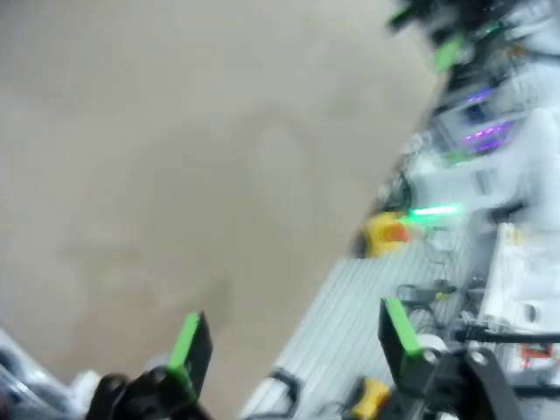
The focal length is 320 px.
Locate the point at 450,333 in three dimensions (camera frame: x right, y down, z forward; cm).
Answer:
(47.3, 31.0, 79.4)

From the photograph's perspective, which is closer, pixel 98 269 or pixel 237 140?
pixel 98 269

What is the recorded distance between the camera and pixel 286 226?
15.61 inches

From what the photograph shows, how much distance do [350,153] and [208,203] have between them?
246 mm

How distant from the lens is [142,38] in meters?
0.317

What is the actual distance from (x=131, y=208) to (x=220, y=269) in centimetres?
11.7

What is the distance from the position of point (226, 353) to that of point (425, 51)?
0.862 m

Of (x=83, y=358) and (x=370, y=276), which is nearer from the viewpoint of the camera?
(x=83, y=358)

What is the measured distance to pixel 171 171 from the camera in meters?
0.324

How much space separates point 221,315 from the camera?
335 millimetres

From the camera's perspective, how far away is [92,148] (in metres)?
0.279

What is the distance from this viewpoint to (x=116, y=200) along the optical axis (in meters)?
0.289

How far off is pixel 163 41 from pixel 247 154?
187 millimetres

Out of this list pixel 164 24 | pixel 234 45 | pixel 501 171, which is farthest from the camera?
pixel 501 171

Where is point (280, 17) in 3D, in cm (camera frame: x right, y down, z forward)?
(-1.0, -34.1, 44.0)

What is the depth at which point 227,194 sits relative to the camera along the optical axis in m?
0.358

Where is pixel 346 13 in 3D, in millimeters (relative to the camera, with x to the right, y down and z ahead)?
(125, -440, 543)

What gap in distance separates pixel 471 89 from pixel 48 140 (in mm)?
2776

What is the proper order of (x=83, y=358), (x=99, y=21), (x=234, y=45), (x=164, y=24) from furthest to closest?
1. (x=234, y=45)
2. (x=164, y=24)
3. (x=99, y=21)
4. (x=83, y=358)

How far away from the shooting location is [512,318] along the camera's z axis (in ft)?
2.779

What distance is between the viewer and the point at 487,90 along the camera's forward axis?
6.657 feet

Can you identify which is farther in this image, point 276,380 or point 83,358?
point 276,380

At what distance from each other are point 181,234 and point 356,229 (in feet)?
0.843
